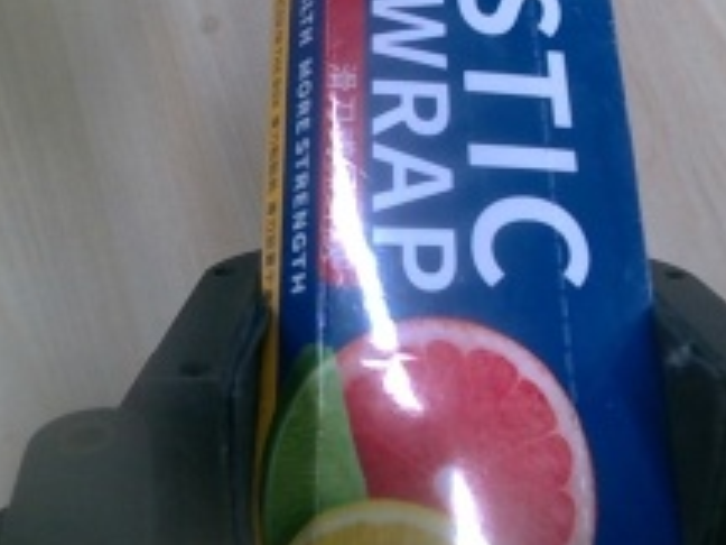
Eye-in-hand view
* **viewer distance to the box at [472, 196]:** 7cm.
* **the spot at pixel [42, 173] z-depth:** 20cm.
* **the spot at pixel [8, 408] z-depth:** 18cm.
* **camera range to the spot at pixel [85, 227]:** 20cm.
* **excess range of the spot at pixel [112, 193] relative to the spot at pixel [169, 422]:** 13cm.
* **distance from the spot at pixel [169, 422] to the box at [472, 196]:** 4cm.
